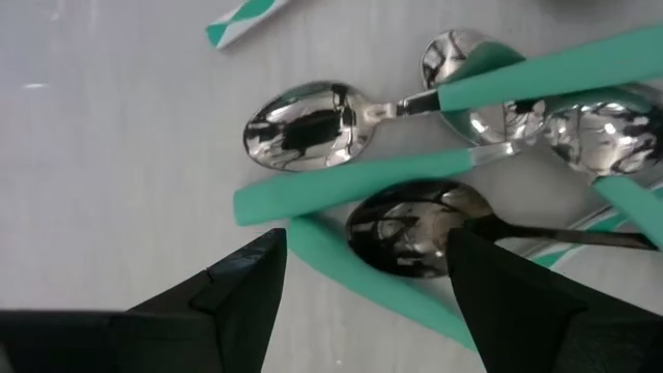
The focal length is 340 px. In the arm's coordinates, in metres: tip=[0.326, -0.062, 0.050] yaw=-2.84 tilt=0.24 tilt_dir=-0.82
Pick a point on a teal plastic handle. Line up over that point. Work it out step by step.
Teal plastic handle: pixel (316, 244)
Where the gripper would land: (366, 222)
Gap right in the image ≈ -0.023 m
Gap up in the image ≈ -0.012 m
Image right, in the arm's axes = (cos(yaw), sin(yaw)) = (cos(-2.84), sin(-2.84)) = (-0.955, -0.297)
Image up, in the arm's axes = (-sin(yaw), cos(yaw)) = (0.297, -0.955)
Move = gap right × image right + gap up × image up = -0.023 × (-0.955, -0.297) + (-0.012) × (0.297, -0.955) = (0.018, 0.018) m
New position = tip + move = (0.326, -0.062) + (0.018, 0.018) = (0.344, -0.044) m
Distance to move = √(0.018² + 0.018²) = 0.025 m
Lined up before the move (within 0.02 m)? 0.025 ≥ 0.02, so no
